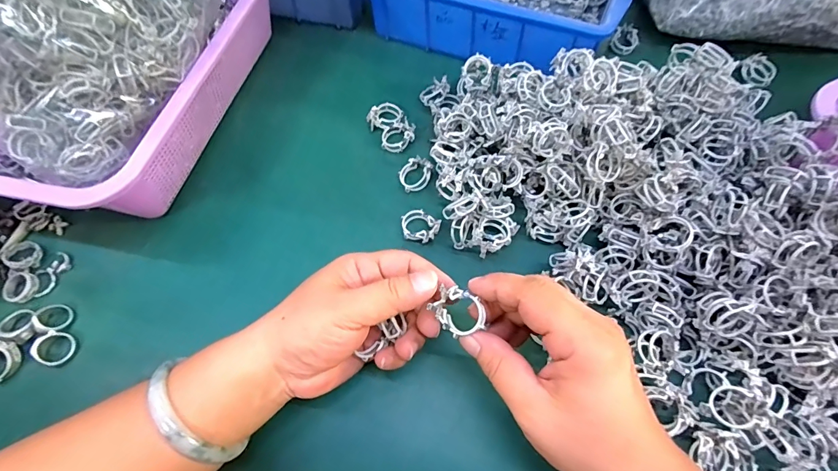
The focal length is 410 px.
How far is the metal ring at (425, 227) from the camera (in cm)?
33.2
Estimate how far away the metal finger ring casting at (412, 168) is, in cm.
35.5
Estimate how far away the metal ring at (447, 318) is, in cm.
23.2
